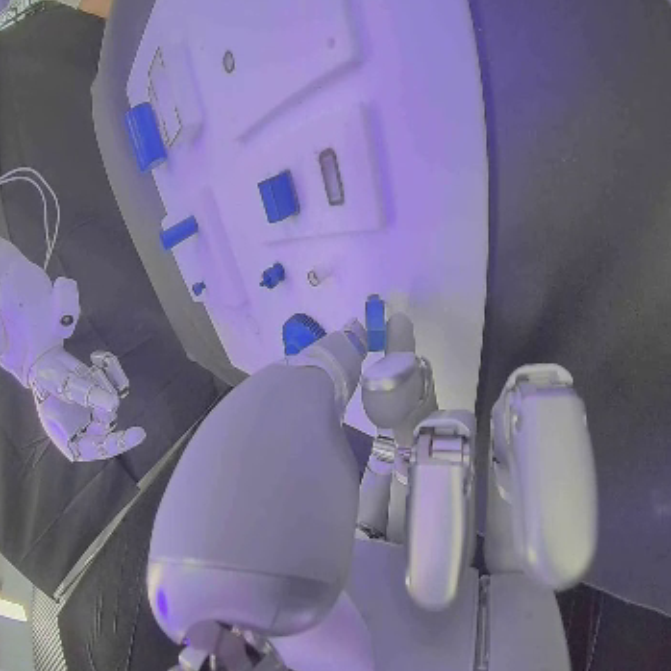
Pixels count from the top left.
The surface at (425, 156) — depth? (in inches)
~4.1 in
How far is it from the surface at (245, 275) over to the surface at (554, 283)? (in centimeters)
~24.8 cm
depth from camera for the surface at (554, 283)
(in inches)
~3.7 in
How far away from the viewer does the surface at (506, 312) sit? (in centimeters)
~11.6 cm
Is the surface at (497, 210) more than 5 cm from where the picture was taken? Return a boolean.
True
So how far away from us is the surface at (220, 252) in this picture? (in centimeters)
~24.1 cm
